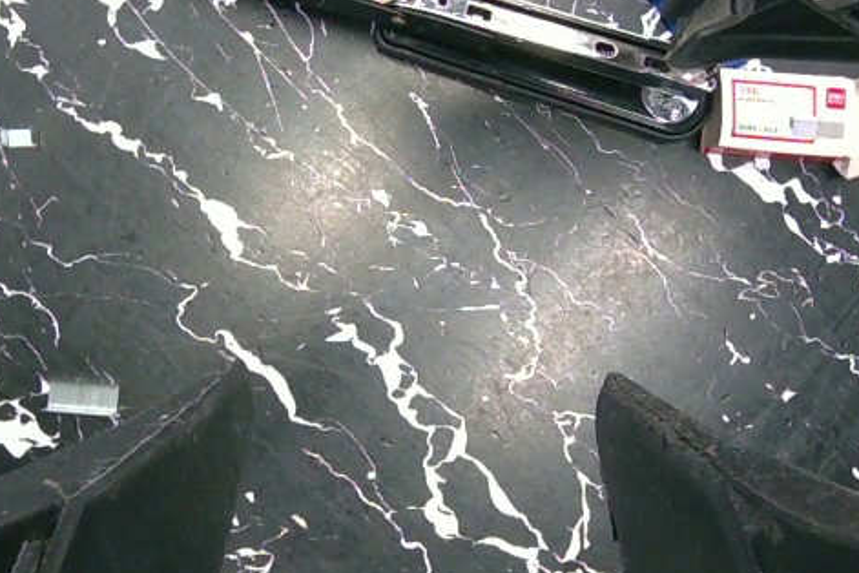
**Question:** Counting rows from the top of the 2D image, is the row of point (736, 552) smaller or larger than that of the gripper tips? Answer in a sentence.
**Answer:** The row number is larger for point (736, 552).

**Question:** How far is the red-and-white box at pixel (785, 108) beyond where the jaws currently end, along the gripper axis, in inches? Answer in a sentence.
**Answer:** Counting only the direction the gripper points, the red-and-white box is ahead of the jaw tips by 7.7 inches.

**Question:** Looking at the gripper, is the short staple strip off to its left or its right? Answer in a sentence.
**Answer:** The lateral correction needed for the short staple strip is to the left.

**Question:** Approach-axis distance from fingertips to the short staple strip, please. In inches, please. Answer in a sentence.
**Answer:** The approach depth from the fingertips to the short staple strip is about 3.1 inches.

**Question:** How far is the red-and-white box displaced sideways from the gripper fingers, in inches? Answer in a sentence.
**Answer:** The TCP must translate sideways to align with the red-and-white box, by 6.5 inches right.

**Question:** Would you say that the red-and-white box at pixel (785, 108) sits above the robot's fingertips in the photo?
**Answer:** Yes.

